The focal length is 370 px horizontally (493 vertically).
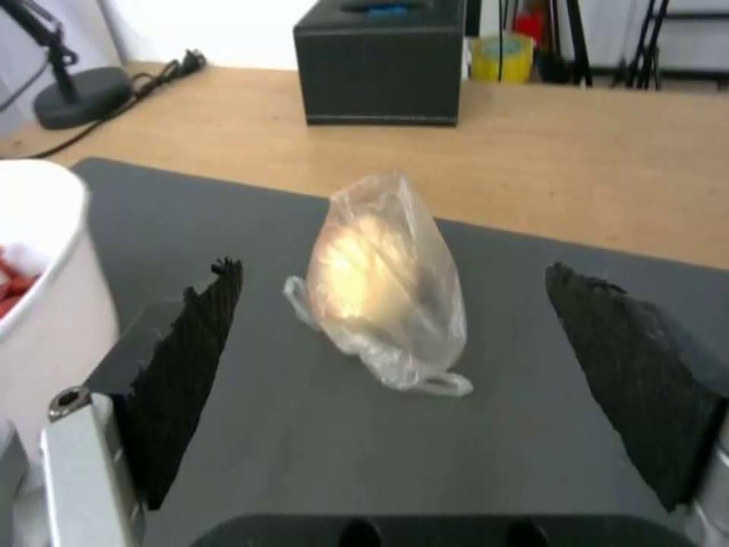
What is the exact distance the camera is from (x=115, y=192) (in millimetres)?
421

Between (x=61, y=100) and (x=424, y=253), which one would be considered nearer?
(x=424, y=253)

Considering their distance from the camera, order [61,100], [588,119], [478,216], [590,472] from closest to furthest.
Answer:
[590,472] < [478,216] < [588,119] < [61,100]

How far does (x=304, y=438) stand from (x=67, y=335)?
15.0cm

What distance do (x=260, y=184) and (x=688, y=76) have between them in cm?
274.3

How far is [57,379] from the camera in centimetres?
21.5

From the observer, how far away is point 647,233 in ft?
0.966

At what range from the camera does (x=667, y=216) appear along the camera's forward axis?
11.89 inches

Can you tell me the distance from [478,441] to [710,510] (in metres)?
0.147

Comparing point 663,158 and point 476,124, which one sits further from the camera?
point 476,124

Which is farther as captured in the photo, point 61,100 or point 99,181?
point 61,100

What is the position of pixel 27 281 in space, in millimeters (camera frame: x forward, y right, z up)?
(285, -264, -6)

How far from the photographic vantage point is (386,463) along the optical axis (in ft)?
0.702

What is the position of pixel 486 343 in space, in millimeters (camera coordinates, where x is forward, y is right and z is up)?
(252, 82, -37)

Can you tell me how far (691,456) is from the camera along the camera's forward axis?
0.075m

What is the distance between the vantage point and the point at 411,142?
418 mm

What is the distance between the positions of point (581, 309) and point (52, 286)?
10.13 inches

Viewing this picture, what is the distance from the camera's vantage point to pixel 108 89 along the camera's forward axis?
1.888 ft

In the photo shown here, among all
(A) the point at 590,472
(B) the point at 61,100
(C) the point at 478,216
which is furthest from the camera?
(B) the point at 61,100

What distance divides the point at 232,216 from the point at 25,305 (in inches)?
7.70

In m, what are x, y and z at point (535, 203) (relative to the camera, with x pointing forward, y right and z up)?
(0.332, 0.153, 0.045)

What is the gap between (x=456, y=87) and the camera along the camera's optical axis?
42.8cm

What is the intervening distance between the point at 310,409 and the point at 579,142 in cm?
33.7
